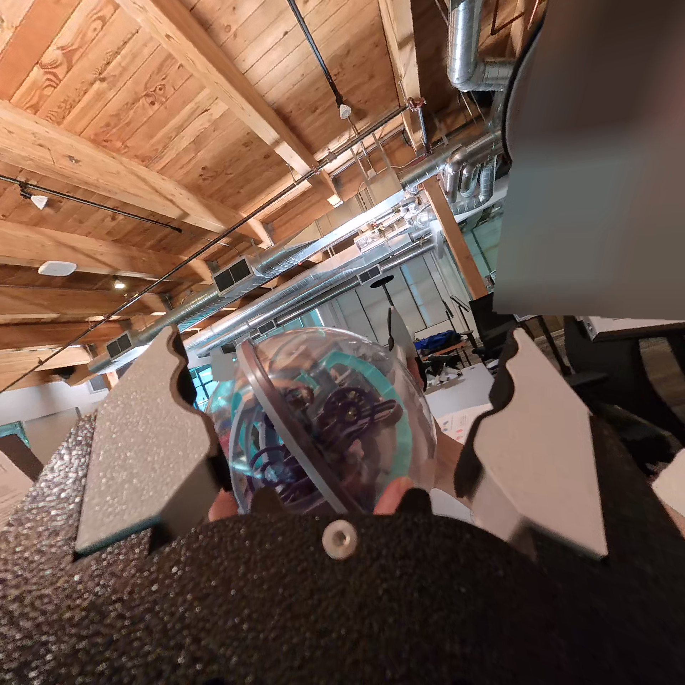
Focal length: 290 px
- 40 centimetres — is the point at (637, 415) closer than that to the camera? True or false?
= False.
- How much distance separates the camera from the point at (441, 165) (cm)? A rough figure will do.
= 336
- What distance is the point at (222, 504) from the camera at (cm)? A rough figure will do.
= 14
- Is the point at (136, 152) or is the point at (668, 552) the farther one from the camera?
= point at (136, 152)
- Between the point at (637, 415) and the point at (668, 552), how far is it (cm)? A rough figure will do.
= 133
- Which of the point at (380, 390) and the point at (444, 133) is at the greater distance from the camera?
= point at (444, 133)
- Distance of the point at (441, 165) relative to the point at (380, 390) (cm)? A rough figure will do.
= 399
